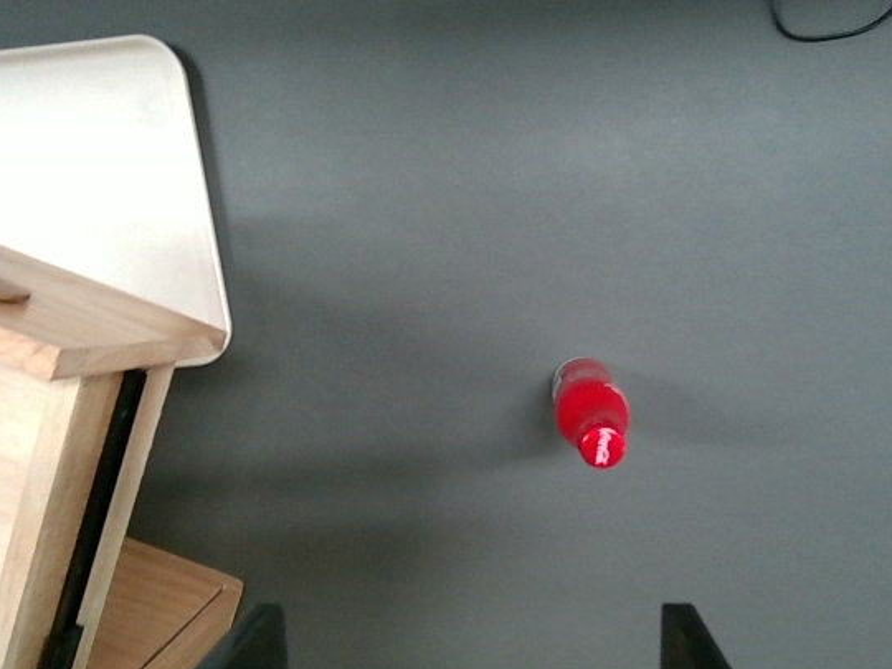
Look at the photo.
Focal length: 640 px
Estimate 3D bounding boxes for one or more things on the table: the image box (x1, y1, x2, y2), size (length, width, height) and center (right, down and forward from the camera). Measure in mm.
- red bottle: [552, 358, 629, 469], [47, 43, 190], [104, 48, 463] mm

